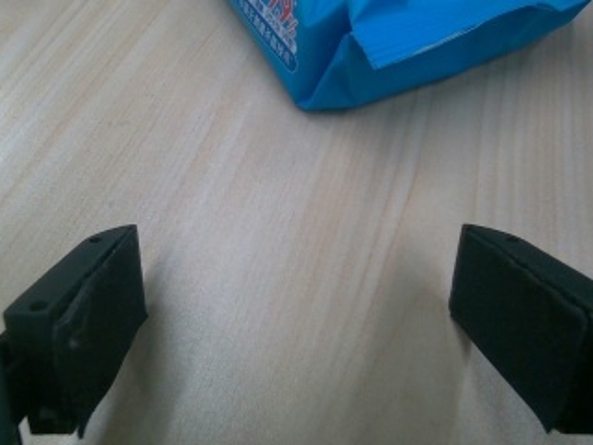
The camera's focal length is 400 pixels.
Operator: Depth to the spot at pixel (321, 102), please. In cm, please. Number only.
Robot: 13.3
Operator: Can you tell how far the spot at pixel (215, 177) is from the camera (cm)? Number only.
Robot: 12.2
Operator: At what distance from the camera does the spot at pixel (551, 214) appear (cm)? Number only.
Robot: 12.8
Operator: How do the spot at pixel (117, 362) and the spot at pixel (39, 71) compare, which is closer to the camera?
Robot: spot at pixel (117, 362)
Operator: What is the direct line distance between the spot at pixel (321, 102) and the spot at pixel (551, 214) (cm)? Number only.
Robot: 7.8
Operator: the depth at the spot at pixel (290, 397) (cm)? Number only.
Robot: 9.4
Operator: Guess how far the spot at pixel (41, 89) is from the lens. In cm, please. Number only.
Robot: 13.3
